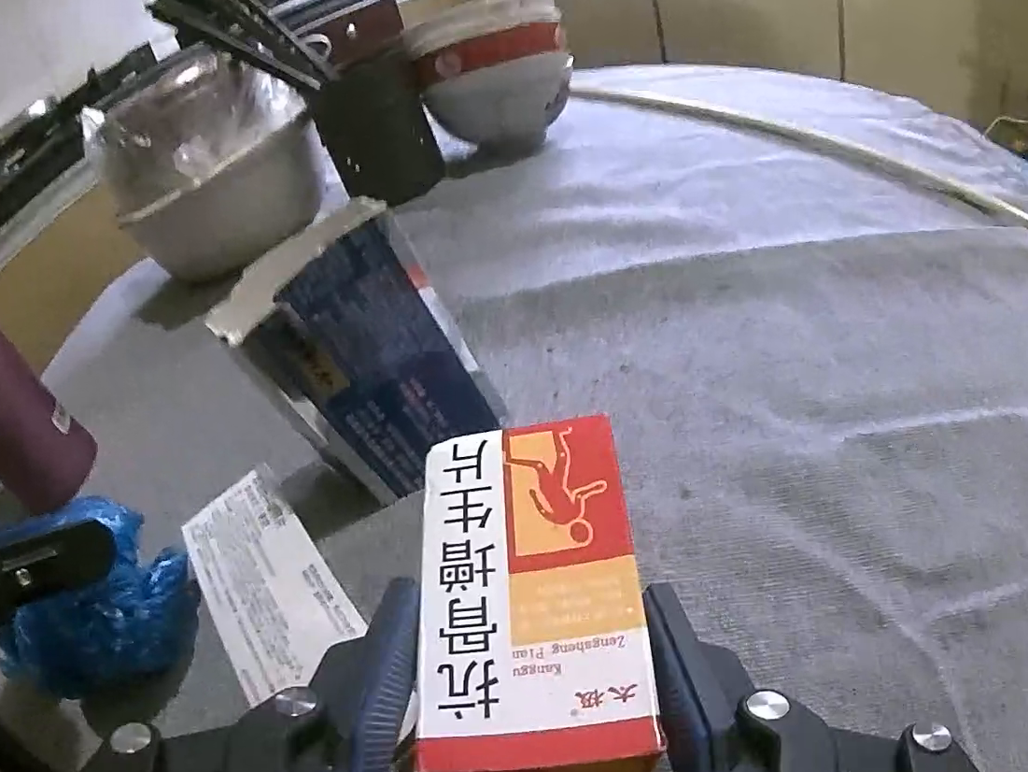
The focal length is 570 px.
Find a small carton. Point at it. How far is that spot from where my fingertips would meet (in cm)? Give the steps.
Where the fingertips would meet: pixel (528, 599), depth ~ 12.9 cm
Small carton: pixel (538, 675), depth ~ 10.0 cm
Ahead = object depth - fingertip depth = 10.0 - 12.9 = -2.9 cm
Right of the fingertips ~ 0.2 cm
Down from the fingertips ~ 0.7 cm
Straight-line distance = sqrt(ahead**2 + right**2 + down**2) = sqrt((-2.9)**2 + 0.2**2 + 0.7**2) = 3.0 cm
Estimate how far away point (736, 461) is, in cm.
17.7
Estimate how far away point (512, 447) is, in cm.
13.6
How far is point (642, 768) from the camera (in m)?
0.10
